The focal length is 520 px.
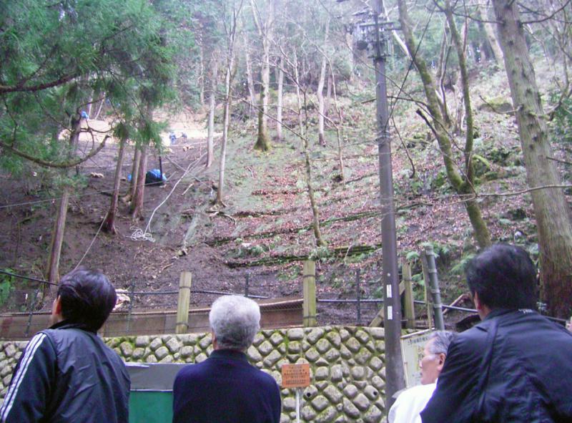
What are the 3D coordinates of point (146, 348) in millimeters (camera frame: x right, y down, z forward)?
(-2747, 2683, 10164)

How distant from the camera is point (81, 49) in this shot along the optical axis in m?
7.96

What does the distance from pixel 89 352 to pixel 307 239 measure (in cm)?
1504

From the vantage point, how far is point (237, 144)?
27453mm

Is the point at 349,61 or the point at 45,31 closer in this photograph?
the point at 45,31

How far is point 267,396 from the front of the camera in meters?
2.38

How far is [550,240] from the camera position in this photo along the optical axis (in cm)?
794

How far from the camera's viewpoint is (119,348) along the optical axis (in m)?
10.3

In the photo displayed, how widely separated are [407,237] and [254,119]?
18.2 metres

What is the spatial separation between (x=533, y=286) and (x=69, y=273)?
1937 millimetres

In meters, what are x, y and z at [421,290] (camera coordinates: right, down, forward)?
(3.19, 1.87, 12.16)

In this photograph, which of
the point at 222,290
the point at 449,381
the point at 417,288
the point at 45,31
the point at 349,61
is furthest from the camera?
the point at 349,61

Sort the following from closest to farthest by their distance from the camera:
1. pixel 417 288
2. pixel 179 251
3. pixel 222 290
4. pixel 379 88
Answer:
pixel 379 88, pixel 417 288, pixel 222 290, pixel 179 251

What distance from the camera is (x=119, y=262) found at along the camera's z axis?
1802 centimetres

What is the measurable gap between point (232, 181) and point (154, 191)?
3.51m

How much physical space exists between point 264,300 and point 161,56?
17.0ft

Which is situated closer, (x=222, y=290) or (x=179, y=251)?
(x=222, y=290)

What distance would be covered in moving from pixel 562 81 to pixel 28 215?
21.5 m

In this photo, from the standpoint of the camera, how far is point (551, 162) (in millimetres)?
7992

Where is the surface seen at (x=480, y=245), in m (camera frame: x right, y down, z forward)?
(3.34, 0.59, 8.86)

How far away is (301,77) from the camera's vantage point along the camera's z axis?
25.0 m

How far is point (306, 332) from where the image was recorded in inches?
373
